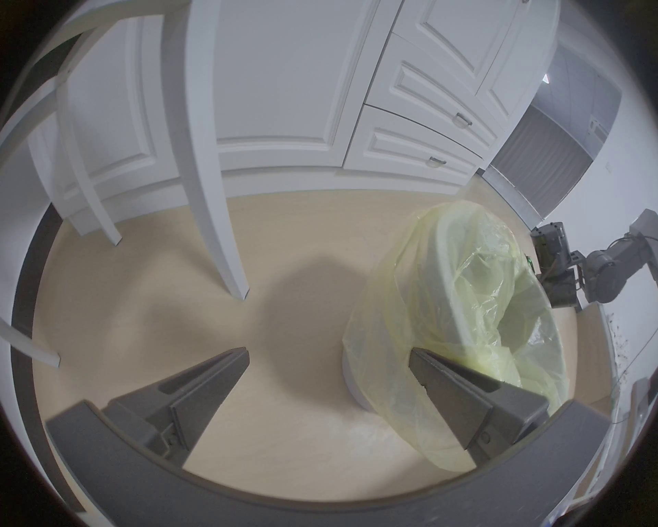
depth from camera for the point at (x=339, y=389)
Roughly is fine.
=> roughly 24 centimetres
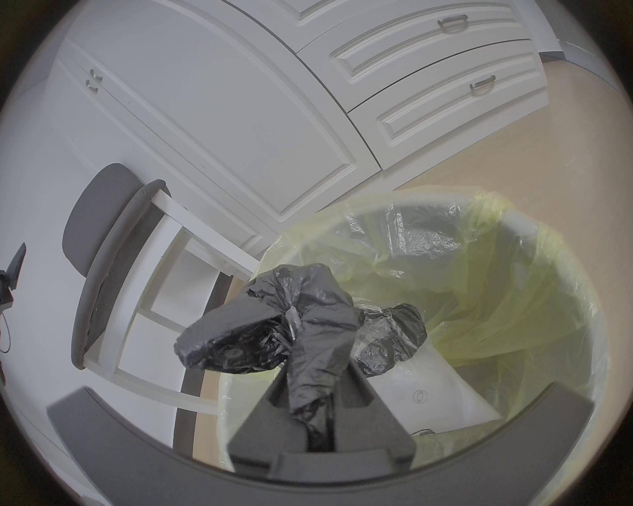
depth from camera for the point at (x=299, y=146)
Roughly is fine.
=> roughly 39 centimetres
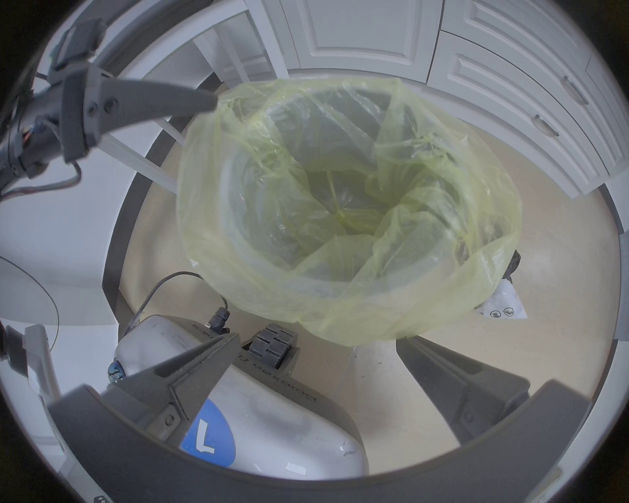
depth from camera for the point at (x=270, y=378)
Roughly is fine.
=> roughly 15 centimetres
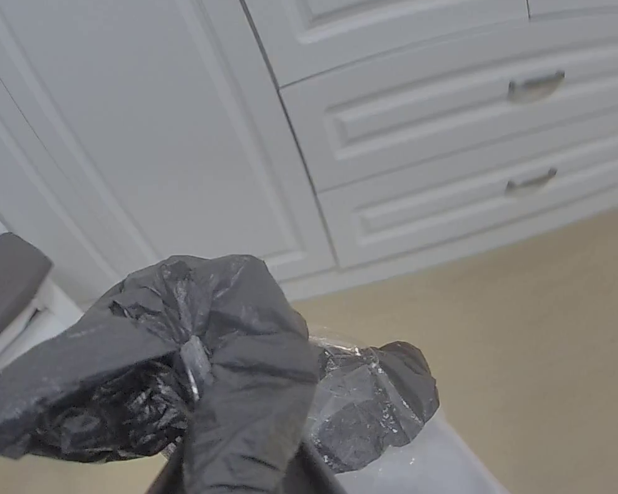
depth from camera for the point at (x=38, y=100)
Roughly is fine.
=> roughly 37 centimetres
